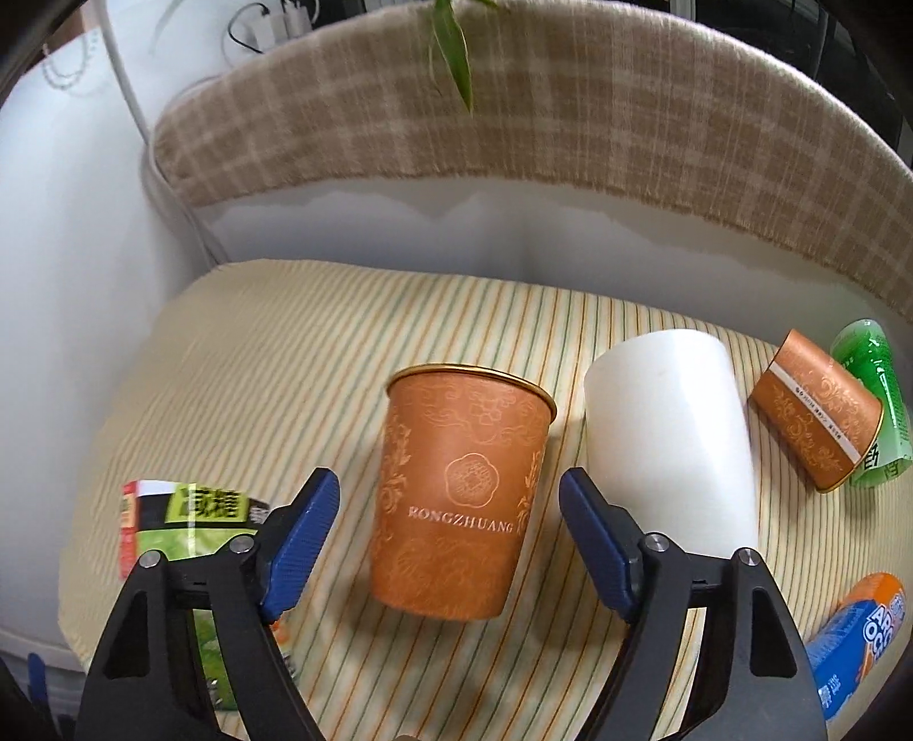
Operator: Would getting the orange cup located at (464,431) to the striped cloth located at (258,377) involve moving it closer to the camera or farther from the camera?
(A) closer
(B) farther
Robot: (B) farther
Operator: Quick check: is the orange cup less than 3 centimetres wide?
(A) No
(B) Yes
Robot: (A) No
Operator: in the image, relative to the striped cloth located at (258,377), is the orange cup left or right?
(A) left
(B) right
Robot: (B) right
